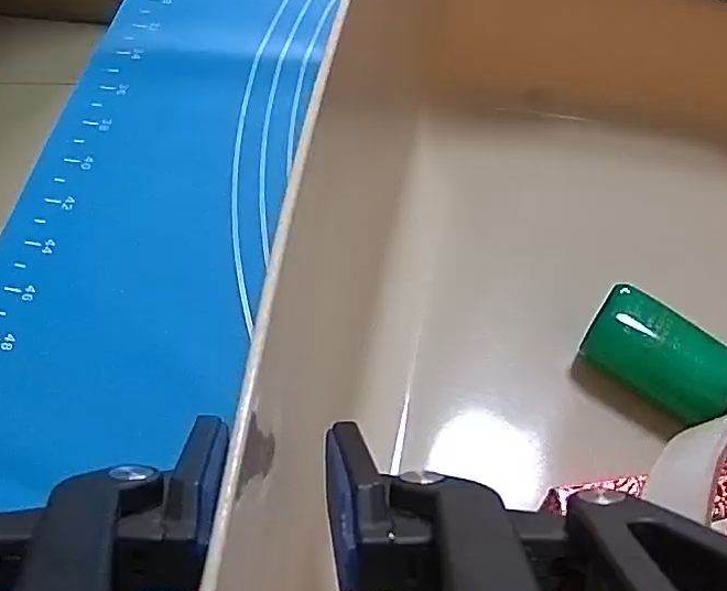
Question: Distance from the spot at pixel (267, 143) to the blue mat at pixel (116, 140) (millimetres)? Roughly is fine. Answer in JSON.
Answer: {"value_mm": 59}

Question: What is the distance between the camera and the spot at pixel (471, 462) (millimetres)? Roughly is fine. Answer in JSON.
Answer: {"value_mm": 233}

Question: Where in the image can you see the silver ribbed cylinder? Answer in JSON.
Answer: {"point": null}

